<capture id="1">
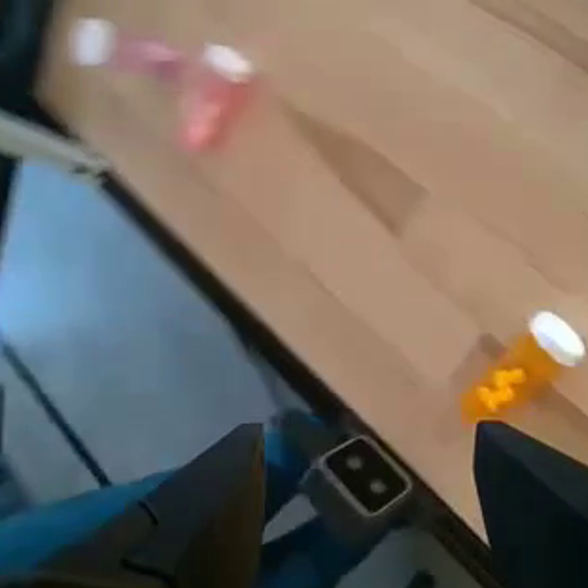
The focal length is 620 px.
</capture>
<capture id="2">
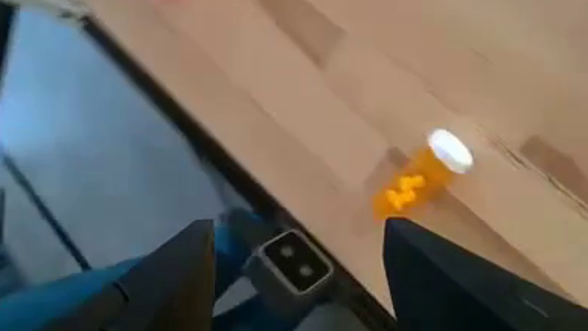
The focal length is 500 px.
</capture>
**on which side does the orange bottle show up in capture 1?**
right

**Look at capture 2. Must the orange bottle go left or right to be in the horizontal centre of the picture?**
left

